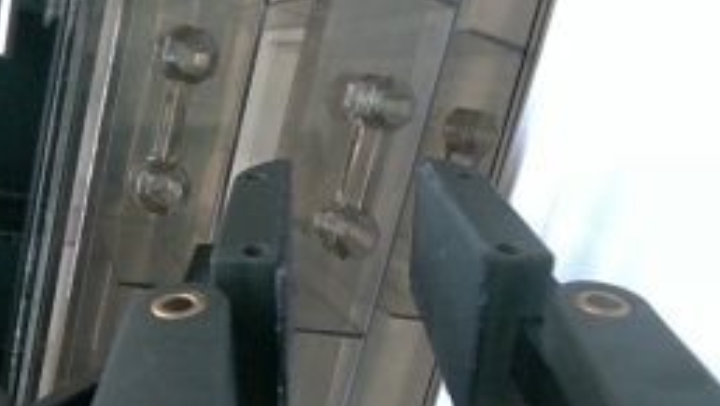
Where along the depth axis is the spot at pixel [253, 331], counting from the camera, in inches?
3.2
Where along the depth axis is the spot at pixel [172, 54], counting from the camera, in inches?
4.3
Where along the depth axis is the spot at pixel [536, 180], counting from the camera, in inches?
6.1
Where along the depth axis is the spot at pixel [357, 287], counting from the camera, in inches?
5.5
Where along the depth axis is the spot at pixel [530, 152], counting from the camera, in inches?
6.2
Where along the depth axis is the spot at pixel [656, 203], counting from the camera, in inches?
5.0
